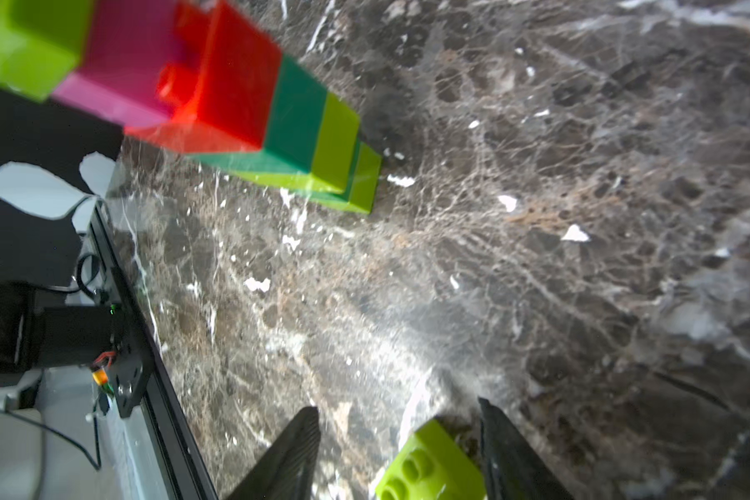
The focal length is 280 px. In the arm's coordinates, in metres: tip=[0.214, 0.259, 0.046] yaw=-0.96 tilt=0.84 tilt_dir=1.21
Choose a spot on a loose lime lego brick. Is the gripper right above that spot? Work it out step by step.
Loose lime lego brick: pixel (431, 469)
Spot straight below the gripper: (442, 393)
Error right in the image ≈ 0.002 m
Error up in the image ≈ -0.021 m
Image right, in the arm's axes = (cos(yaw), sin(yaw)) = (cos(-0.96), sin(-0.96)) = (0.574, -0.819)
Image up, in the arm's axes = (-sin(yaw), cos(yaw)) = (0.819, 0.574)
Move = error right × image right + error up × image up = 0.002 × (0.574, -0.819) + (-0.021) × (0.819, 0.574) = (-0.016, -0.014) m
Goal = tip + move = (0.214, 0.259) + (-0.016, -0.014) = (0.198, 0.245) m
Length of the move = √((-0.016)² + (-0.014)²) = 0.021 m
Lined up (within 0.02 m)? 0.021 ≥ 0.02, so no
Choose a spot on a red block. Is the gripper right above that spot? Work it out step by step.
Red block: pixel (242, 100)
Spot straight below the gripper: (442, 393)
Error right in the image ≈ -0.023 m
Error up in the image ≈ 0.088 m
Image right, in the arm's axes = (cos(yaw), sin(yaw)) = (cos(-0.96), sin(-0.96)) = (0.574, -0.819)
Image up, in the arm's axes = (-sin(yaw), cos(yaw)) = (0.819, 0.574)
Move = error right × image right + error up × image up = -0.023 × (0.574, -0.819) + 0.088 × (0.819, 0.574) = (0.059, 0.069) m
Goal = tip + move = (0.214, 0.259) + (0.059, 0.069) = (0.273, 0.328) m
Length of the move = √(0.059² + 0.069²) = 0.091 m
Lined up (within 0.02 m)? 0.091 ≥ 0.02, so no
